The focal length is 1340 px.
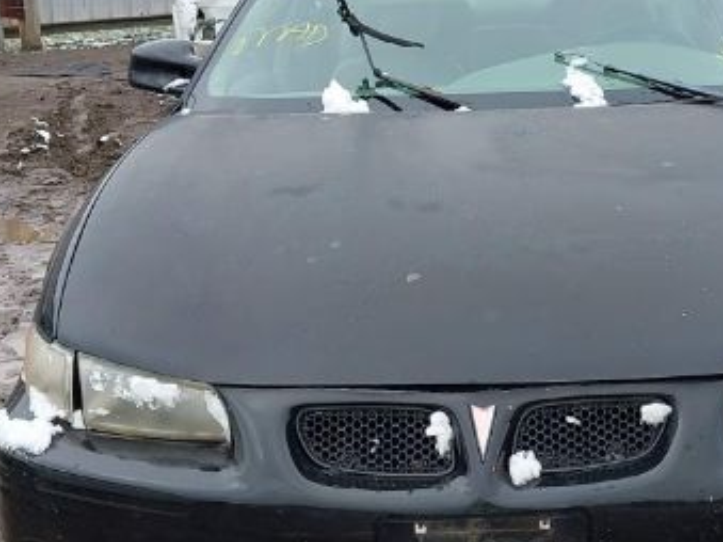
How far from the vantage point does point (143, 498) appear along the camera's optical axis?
2.42m

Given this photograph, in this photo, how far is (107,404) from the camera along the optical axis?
2.54 metres

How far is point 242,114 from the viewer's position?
3.60 meters

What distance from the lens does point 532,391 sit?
2304 mm

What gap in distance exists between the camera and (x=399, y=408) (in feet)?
7.67

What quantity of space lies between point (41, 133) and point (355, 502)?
7.47m

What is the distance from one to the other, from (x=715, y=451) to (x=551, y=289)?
44 centimetres

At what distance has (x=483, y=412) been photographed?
7.56 ft

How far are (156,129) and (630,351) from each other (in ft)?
5.63

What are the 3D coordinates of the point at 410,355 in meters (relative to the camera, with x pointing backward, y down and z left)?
(-2.38, 0.15, -0.09)

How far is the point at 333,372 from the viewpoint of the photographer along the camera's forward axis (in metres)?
2.39

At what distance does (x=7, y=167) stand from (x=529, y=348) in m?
6.64

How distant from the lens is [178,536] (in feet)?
7.90

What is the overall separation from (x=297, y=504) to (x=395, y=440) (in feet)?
0.65

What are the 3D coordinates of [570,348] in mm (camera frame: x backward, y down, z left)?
(-2345, 138, -369)

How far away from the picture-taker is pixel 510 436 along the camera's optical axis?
2.30 meters

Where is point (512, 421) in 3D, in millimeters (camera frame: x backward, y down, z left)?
(-2301, 260, -262)

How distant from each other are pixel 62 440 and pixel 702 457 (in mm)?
1181
